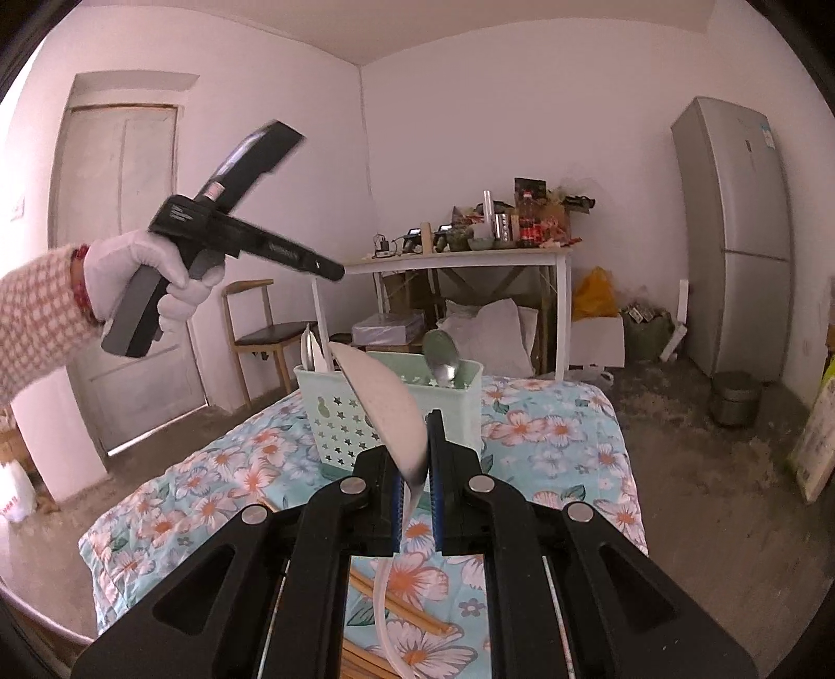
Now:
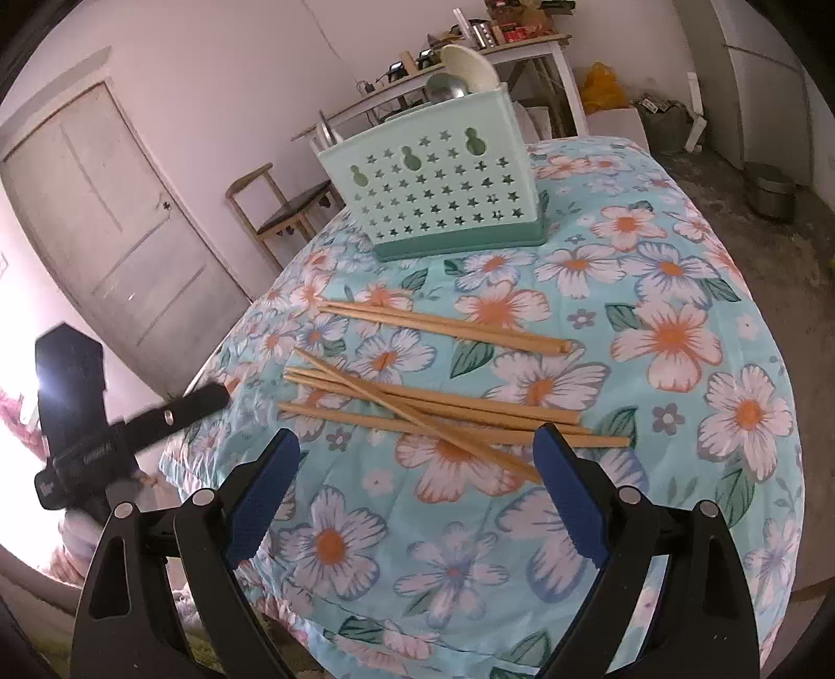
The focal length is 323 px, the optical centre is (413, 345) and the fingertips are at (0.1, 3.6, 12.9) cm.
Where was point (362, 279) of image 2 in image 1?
[301, 494]
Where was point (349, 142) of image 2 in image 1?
[321, 375]
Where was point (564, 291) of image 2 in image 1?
[466, 579]
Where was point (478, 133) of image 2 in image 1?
[442, 417]
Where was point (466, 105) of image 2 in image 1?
[435, 395]
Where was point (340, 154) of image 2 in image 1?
[312, 381]
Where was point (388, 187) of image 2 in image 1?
[345, 428]
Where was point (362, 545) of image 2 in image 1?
out of view
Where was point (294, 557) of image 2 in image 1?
out of view
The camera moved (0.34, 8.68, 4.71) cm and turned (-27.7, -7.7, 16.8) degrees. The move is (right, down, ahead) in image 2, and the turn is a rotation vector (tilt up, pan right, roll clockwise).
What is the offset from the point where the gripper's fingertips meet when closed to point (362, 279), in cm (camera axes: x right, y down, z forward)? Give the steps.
Same point in image 1: (301, 494)
Lens distortion: too large to triangulate
Estimated depth ≈ 31.3 cm
Right of the camera ≈ -5.0 cm
Down from the camera ≈ -6.6 cm
From the fingertips = (right, down, depth) - fingertips = (-5.0, -6.6, 31.3) - (0.1, 3.6, 12.9) = (-5.1, -10.2, 18.4) cm
Between the fingers? no
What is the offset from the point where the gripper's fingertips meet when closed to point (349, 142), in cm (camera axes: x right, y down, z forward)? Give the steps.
Same point in image 1: (321, 375)
Lens distortion: too large to triangulate
Estimated depth ≈ 24.5 cm
Right of the camera ≈ -5.8 cm
Down from the camera ≈ -18.4 cm
From the fingertips = (right, down, depth) - fingertips = (-5.8, -18.4, 24.5) - (0.1, 3.6, 12.9) = (-5.9, -22.0, 11.6) cm
Between the fingers? no
